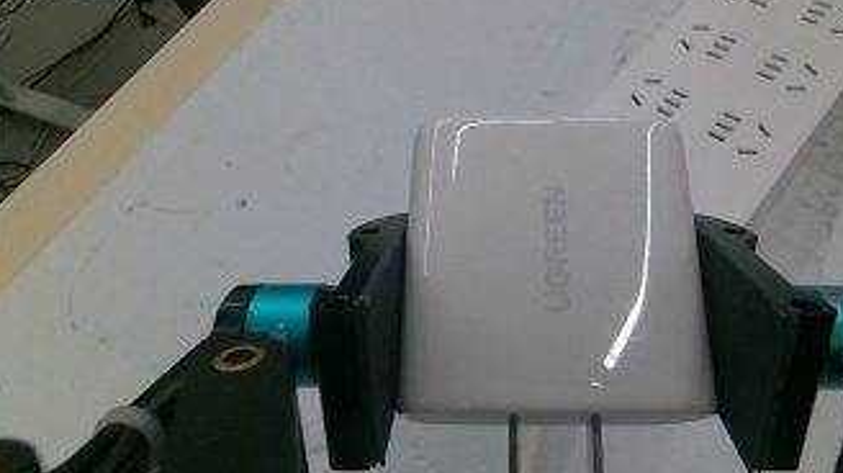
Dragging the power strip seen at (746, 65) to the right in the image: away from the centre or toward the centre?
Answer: away from the centre
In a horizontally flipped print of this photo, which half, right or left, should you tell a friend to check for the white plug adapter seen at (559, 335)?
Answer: left
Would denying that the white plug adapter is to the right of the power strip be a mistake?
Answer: no
